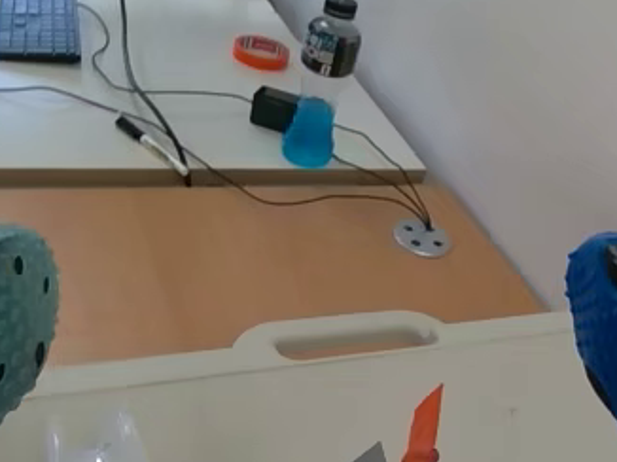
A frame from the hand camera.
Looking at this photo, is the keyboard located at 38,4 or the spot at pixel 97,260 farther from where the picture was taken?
keyboard located at 38,4
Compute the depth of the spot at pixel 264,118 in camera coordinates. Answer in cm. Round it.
103
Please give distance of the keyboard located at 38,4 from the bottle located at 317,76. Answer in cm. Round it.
52
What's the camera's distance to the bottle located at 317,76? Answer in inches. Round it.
36
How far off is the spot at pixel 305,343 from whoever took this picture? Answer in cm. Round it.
44
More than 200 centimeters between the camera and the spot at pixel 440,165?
Nope
